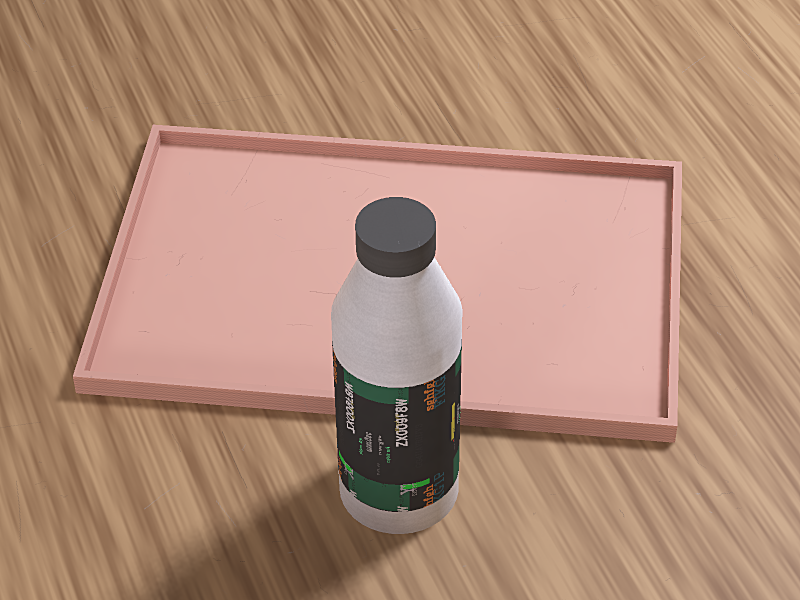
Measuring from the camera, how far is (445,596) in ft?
2.54

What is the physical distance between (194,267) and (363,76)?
166mm

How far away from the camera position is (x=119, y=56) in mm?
1021

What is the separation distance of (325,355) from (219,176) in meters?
0.13

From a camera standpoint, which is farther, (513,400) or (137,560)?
(513,400)

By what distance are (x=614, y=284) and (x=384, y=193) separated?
0.13 metres

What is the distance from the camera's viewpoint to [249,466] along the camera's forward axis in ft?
2.70

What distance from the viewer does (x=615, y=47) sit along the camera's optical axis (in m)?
1.02

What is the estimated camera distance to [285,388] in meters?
0.84

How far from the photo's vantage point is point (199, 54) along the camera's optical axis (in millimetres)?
1022

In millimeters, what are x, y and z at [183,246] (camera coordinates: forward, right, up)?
(913, -104, 26)

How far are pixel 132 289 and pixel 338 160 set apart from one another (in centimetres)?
13.1

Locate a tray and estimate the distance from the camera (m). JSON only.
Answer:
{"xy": [282, 248], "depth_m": 0.912}

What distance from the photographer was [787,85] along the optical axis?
3.280 feet

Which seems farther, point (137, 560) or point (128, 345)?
point (128, 345)

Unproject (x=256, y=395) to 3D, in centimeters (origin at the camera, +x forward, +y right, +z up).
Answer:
(83.9, -6.3, -4.2)

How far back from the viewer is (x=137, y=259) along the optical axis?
90.7 centimetres

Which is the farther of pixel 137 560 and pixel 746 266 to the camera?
pixel 746 266
